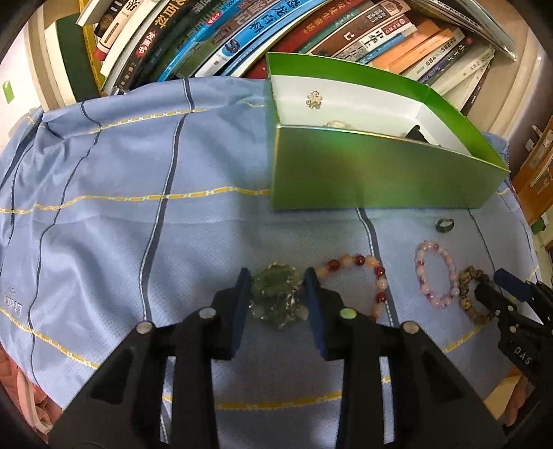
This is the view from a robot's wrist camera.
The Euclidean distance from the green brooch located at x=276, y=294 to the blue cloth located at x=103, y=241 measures 14.5 cm.
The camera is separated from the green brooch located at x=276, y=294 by 12.4 cm.
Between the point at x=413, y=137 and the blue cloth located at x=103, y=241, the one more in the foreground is the blue cloth located at x=103, y=241.
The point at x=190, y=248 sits 13.9 cm from the camera.
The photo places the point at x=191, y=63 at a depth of 22.9 cm.
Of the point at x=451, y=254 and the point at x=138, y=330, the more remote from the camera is the point at x=451, y=254.
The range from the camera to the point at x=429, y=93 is 23.8 cm.
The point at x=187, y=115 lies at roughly 22.7 cm from the camera.
